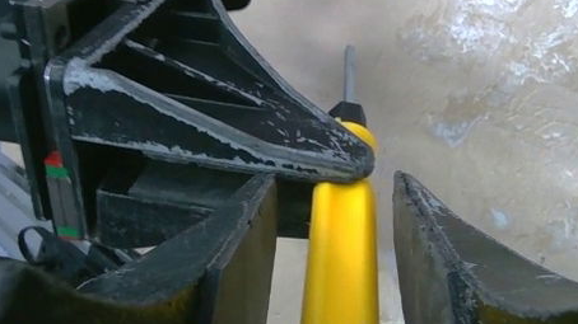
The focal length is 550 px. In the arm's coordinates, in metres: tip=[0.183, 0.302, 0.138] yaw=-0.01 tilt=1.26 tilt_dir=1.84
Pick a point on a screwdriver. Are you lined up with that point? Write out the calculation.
Screwdriver: at (340, 308)
Spot straight below the gripper: (334, 191)
Gap right in the picture: about 0.018 m
Gap up in the picture: about -0.028 m
Picture right, in the arm's axes = (cos(yaw), sin(yaw)) = (cos(-0.01), sin(-0.01)) = (1.000, -0.010)
Picture up, in the arm's axes = (-sin(yaw), cos(yaw)) = (0.010, 1.000)
Move = gap right * picture right + gap up * picture up = 0.018 * (1.000, -0.010) + (-0.028) * (0.010, 1.000) = (0.018, -0.028) m
Target = tip + move = (0.183, 0.302) + (0.018, -0.028) = (0.201, 0.274) m
Length of the move = sqrt(0.018^2 + (-0.028)^2) = 0.033 m
Lined up (within 0.02 m)? 0.033 >= 0.02, so no
